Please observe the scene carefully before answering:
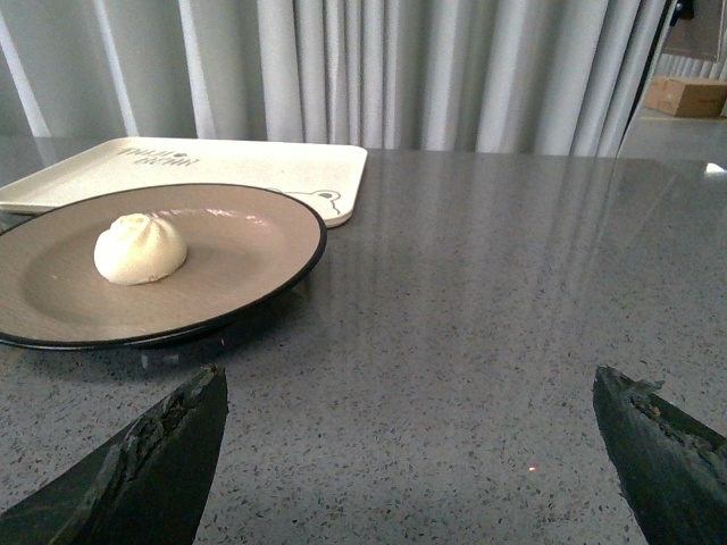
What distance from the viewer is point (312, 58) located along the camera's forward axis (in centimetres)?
64.2

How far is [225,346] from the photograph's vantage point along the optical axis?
0.286 metres

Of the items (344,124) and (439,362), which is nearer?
(439,362)

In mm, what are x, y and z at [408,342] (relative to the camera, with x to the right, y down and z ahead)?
(29, 42, 295)

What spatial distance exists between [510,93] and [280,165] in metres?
0.357

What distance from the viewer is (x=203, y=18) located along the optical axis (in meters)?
0.623

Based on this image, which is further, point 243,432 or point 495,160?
point 495,160

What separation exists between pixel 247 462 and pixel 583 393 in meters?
0.187

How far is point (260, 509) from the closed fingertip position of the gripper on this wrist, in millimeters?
131

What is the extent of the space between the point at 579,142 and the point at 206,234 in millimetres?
602

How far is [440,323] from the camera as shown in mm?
313

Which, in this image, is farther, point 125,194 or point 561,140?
point 561,140

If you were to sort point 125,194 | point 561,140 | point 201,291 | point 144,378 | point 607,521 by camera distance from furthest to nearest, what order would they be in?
point 561,140 > point 125,194 > point 201,291 > point 144,378 > point 607,521

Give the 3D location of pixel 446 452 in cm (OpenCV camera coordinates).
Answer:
(4.0, 8.5, 22.0)

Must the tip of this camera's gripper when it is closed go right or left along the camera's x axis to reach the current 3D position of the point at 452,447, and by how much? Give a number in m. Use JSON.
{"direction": "right", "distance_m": 0.036}

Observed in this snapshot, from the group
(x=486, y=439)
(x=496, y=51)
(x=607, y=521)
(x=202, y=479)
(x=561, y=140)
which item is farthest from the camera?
(x=561, y=140)

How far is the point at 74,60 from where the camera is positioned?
2.280 ft

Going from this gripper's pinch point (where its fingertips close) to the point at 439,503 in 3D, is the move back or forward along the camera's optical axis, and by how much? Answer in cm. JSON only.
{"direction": "forward", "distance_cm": 9.6}

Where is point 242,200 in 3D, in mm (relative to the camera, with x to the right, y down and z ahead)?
(-104, -67, 387)

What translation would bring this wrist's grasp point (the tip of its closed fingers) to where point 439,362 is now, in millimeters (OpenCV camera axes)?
(38, 29, 177)

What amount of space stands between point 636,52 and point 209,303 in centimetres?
66.2

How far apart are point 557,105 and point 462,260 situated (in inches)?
17.22

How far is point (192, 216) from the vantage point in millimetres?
384

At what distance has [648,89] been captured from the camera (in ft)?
2.141

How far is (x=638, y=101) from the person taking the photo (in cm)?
66.0

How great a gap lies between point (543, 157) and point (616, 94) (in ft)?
0.430

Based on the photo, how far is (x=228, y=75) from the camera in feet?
2.234
